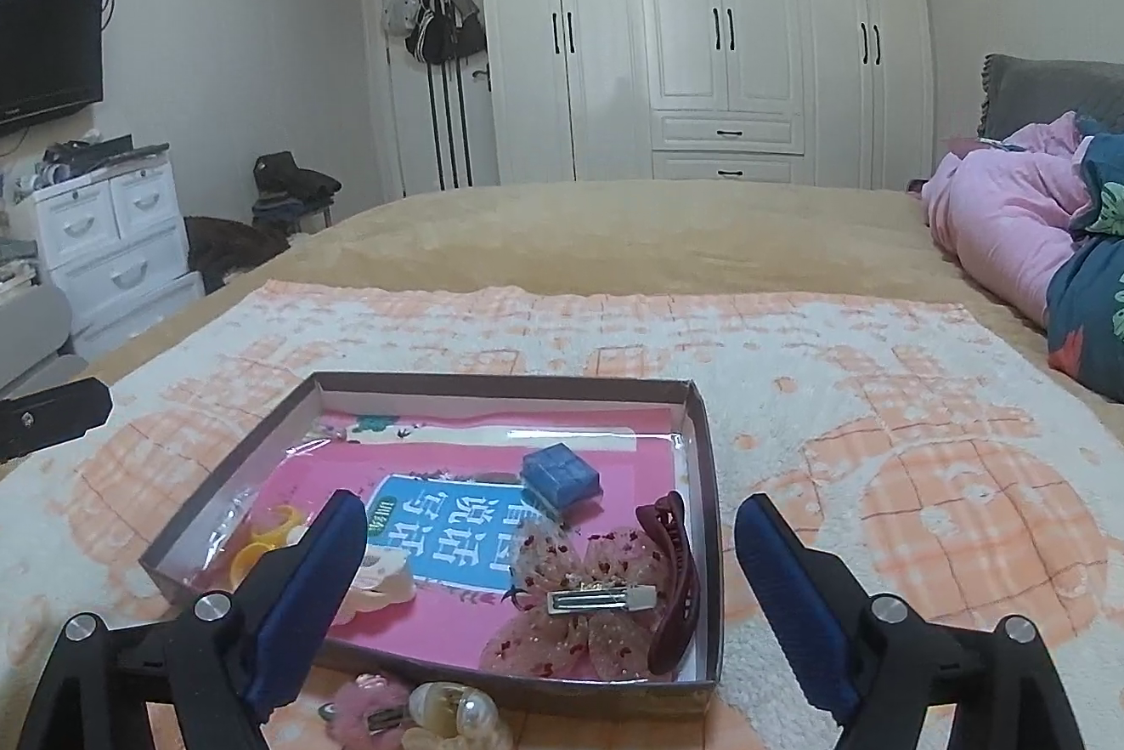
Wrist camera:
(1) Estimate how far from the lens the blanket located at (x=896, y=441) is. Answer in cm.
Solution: Approx. 31.1cm
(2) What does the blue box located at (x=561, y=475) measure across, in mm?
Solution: Approx. 36mm
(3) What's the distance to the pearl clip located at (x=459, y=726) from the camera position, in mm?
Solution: Approx. 152mm
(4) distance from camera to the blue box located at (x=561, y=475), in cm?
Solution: Approx. 29.0cm
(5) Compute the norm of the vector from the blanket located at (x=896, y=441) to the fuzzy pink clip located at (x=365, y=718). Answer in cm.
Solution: Approx. 36.3cm
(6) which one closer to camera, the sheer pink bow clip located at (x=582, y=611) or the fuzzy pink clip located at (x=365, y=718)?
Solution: The fuzzy pink clip
